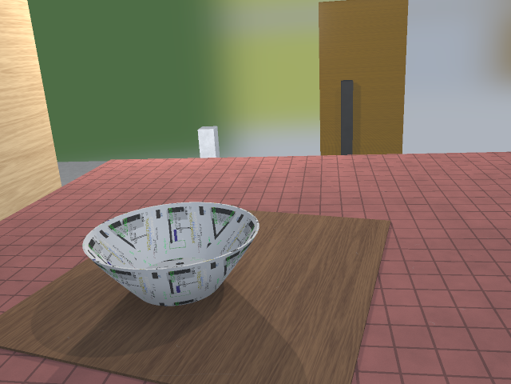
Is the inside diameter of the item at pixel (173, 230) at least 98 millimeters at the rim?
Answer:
Yes
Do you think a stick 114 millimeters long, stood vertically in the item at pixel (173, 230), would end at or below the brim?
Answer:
No
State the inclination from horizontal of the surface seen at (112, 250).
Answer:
54°
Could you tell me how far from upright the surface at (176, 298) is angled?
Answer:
37°
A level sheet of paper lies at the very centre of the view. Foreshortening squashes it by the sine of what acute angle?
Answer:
17°
